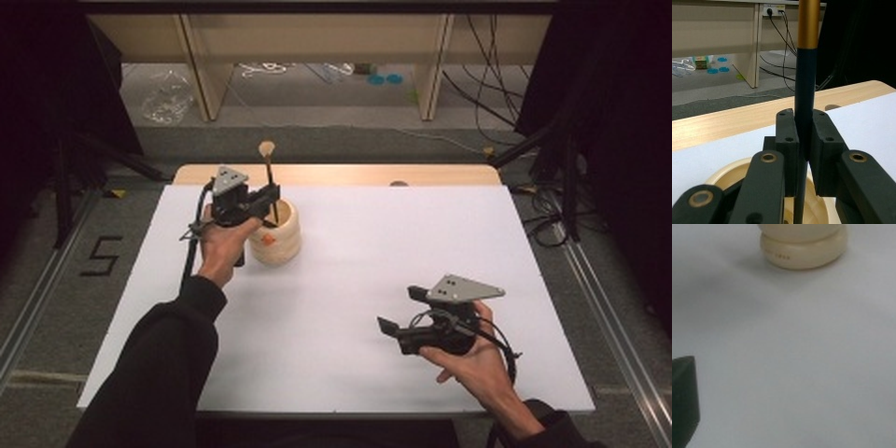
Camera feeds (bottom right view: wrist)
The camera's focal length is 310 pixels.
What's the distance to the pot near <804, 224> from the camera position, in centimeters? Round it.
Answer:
31
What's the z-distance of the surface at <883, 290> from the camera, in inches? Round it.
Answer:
12
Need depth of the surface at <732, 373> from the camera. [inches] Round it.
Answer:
10
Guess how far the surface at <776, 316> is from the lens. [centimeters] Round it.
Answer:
30
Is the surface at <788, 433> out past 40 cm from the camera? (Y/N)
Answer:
N
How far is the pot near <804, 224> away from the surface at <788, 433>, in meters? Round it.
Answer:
0.20
